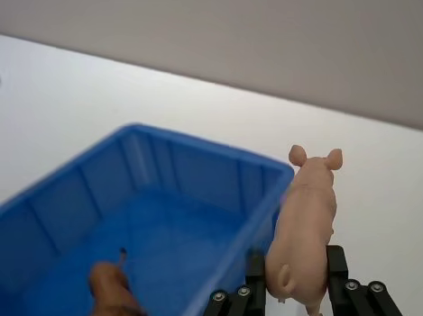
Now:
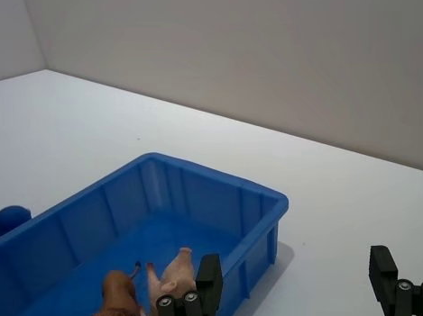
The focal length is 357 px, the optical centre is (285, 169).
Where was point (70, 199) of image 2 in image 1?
[42, 181]
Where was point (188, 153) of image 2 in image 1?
[174, 124]
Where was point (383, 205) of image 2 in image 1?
[390, 171]
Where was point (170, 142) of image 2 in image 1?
[152, 113]
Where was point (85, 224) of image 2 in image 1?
[63, 209]
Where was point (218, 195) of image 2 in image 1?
[213, 169]
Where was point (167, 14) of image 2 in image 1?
out of view
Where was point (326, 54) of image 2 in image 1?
[321, 7]
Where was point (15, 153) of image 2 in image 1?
out of view
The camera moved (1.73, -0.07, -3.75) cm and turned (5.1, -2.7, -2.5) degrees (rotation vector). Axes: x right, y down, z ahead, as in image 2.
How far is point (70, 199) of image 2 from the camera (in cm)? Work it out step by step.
Match in image 1: (42, 181)
Lens distortion: small
With the camera's turn undone = (42, 181) rotated by (-5.1, 2.7, 2.5) degrees = (64, 202)
Disparity in x = 64 - 70 = -6 px, too small to triangulate
Depth by eye ≈ 31.9 cm
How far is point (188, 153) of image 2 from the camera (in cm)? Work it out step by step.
Match in image 1: (174, 124)
Lens distortion: small
With the camera's turn undone = (174, 124) rotated by (-5.1, 2.7, 2.5) degrees = (194, 152)
Disparity in x = 194 - 188 = 6 px, too small to triangulate
Depth by eye ≈ 53.2 cm
